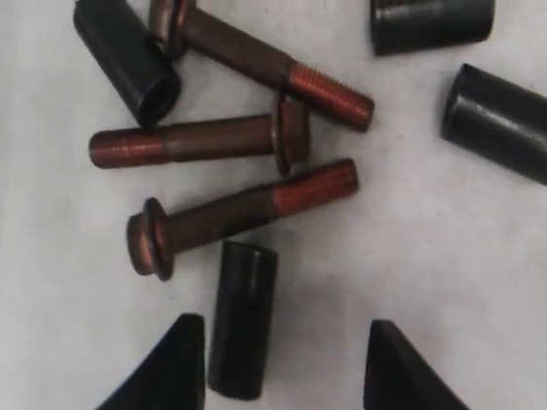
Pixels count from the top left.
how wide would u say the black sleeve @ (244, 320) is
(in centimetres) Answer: 1.7 cm
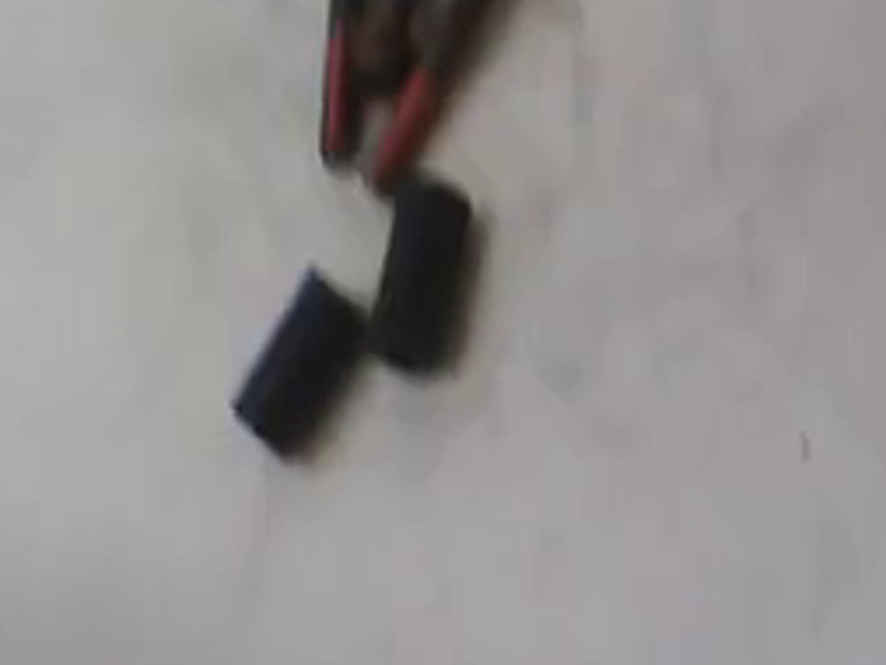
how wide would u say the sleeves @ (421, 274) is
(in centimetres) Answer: 1.7 cm
